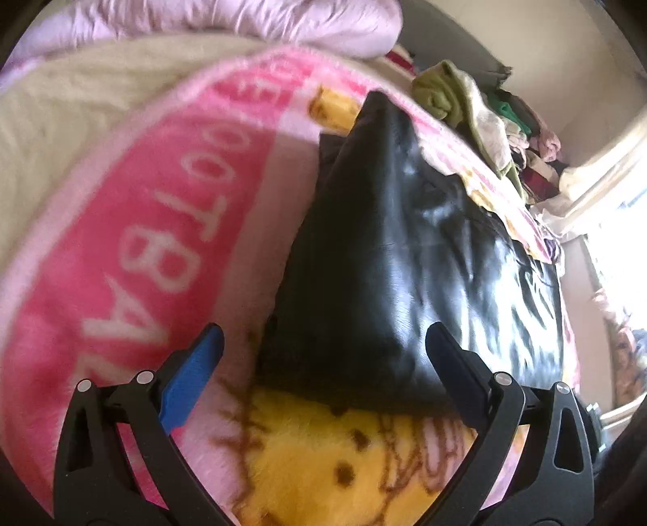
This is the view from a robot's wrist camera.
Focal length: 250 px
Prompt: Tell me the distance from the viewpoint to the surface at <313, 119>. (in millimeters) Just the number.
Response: 257

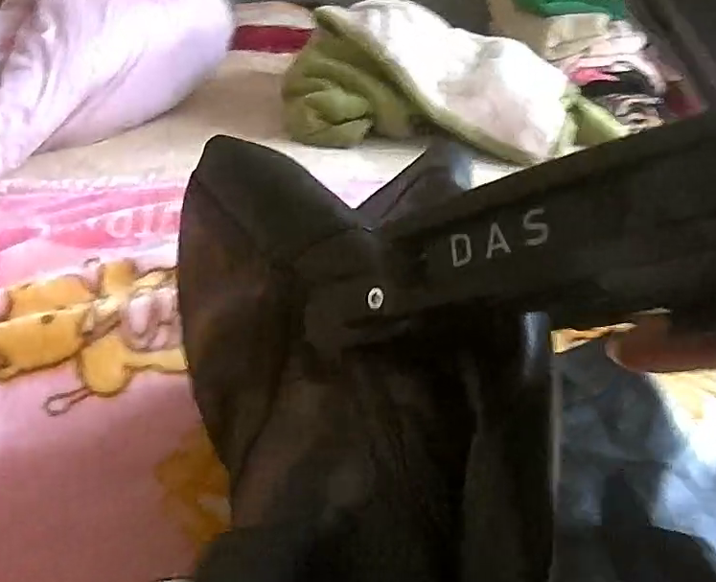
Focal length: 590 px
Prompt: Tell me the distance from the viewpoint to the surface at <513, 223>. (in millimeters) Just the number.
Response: 91

